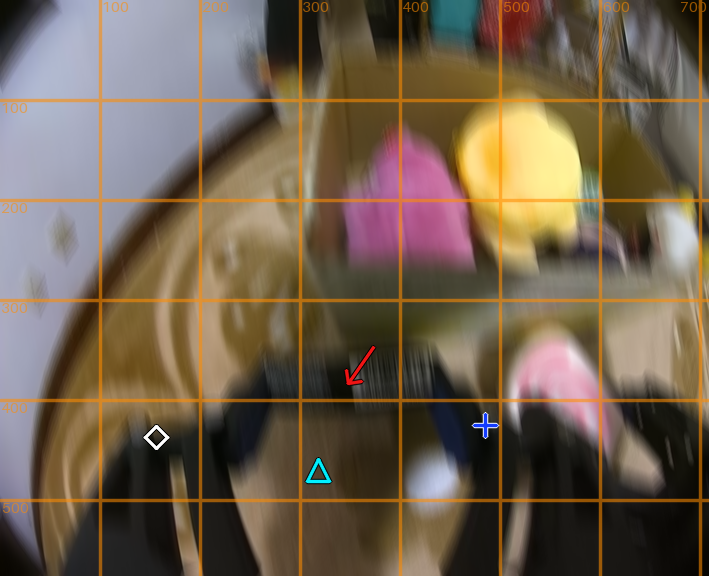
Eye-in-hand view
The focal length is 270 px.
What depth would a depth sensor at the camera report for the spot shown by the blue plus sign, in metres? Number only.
0.069
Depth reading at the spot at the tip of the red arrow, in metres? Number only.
0.097
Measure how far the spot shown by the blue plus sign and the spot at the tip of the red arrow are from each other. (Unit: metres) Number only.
0.051
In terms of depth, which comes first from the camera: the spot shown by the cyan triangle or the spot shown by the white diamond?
spot shown by the white diamond
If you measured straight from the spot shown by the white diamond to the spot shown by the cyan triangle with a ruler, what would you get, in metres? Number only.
0.095
